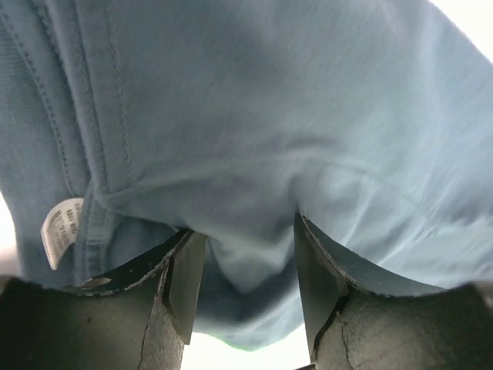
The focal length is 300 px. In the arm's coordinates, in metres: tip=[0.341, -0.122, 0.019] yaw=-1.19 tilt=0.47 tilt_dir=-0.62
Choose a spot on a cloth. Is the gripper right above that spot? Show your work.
Cloth: at (254, 116)
Spot straight below the gripper: (247, 224)
Gap right in the picture ~ 0.005 m
Gap up in the picture ~ 0.055 m
Picture right, in the arm's axes = (cos(yaw), sin(yaw)) = (cos(-1.19), sin(-1.19)) = (0.372, -0.928)
Picture up, in the arm's axes = (-sin(yaw), cos(yaw)) = (0.928, 0.372)
Move = gap right * picture right + gap up * picture up = 0.005 * (0.372, -0.928) + 0.055 * (0.928, 0.372) = (0.053, 0.016) m
Goal = tip + move = (0.341, -0.122) + (0.053, 0.016) = (0.394, -0.106) m
Distance to move = sqrt(0.053**2 + 0.016**2) = 0.055 m
Lined up (within 0.02 m)? 0.055 >= 0.02, so no
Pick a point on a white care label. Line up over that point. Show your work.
White care label: at (62, 227)
Spot straight below the gripper: (247, 224)
Gap right in the picture ~ -0.074 m
Gap up in the picture ~ 0.024 m
Picture right, in the arm's axes = (cos(yaw), sin(yaw)) = (cos(-1.19), sin(-1.19)) = (0.372, -0.928)
Picture up, in the arm's axes = (-sin(yaw), cos(yaw)) = (0.928, 0.372)
Move = gap right * picture right + gap up * picture up = -0.074 * (0.372, -0.928) + 0.024 * (0.928, 0.372) = (-0.005, 0.078) m
Goal = tip + move = (0.341, -0.122) + (-0.005, 0.078) = (0.336, -0.044) m
Distance to move = sqrt((-0.005)**2 + 0.078**2) = 0.078 m
Lined up to begin with (within 0.02 m)? 0.078 >= 0.02, so no
